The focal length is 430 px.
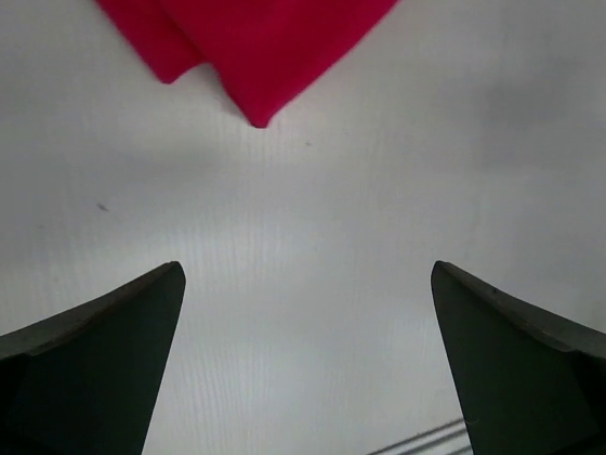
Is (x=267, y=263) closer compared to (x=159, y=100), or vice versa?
(x=159, y=100)

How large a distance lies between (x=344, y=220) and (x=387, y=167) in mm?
52

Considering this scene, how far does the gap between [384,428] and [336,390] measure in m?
0.09

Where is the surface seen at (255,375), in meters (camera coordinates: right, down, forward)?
(-0.037, 0.115, 0.334)

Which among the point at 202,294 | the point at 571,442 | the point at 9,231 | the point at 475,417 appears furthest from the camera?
the point at 202,294

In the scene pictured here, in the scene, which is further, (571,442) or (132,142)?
(132,142)

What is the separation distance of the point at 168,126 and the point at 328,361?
0.749ft

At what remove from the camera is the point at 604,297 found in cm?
51.5

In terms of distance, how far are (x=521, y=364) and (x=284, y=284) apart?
23.8 cm

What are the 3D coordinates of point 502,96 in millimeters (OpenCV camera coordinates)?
(164, -107, 342)

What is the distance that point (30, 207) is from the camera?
0.23m

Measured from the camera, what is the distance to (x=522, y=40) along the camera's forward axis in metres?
0.33

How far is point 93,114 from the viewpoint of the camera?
0.754 feet

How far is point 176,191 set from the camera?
0.26 metres

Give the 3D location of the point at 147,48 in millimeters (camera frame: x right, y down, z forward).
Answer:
(-81, -93, 220)

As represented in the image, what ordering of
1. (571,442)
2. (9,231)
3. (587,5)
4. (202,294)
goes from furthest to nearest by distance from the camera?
(587,5) → (202,294) → (9,231) → (571,442)

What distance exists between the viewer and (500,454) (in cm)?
9.6

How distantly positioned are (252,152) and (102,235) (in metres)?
0.10

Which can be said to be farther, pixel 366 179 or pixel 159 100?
pixel 366 179

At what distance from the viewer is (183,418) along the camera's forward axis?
0.32 m

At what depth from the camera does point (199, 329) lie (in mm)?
300

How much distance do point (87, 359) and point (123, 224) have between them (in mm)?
182

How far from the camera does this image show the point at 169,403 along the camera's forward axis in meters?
0.31
